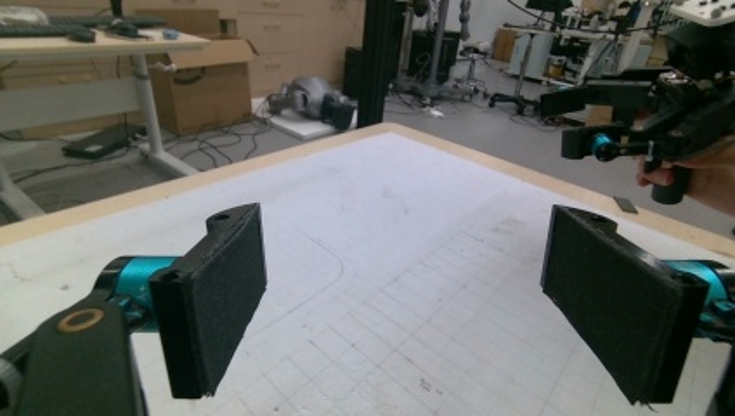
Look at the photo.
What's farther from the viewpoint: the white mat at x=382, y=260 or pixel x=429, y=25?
pixel x=429, y=25
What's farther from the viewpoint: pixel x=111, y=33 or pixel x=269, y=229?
pixel x=111, y=33
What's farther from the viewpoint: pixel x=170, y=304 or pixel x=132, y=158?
pixel x=132, y=158
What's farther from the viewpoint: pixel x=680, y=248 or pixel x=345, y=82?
pixel x=345, y=82
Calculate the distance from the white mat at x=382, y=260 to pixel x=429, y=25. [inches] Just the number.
150.6
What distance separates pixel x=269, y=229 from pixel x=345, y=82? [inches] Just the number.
120.9
